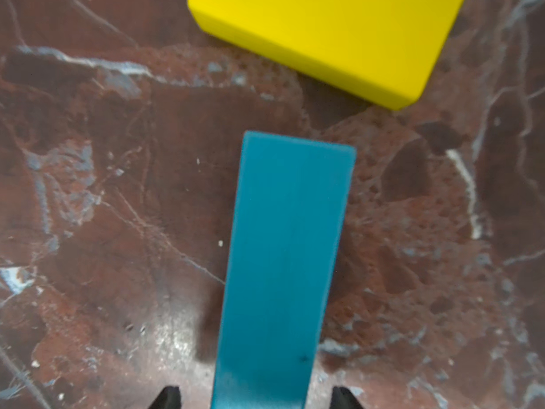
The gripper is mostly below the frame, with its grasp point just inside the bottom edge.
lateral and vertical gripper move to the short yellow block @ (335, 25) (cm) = right 1.8, then up 9.6
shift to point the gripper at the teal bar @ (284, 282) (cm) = right 0.7, then up 3.8
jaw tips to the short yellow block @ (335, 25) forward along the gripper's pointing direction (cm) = 2.0
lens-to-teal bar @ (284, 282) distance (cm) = 8.2
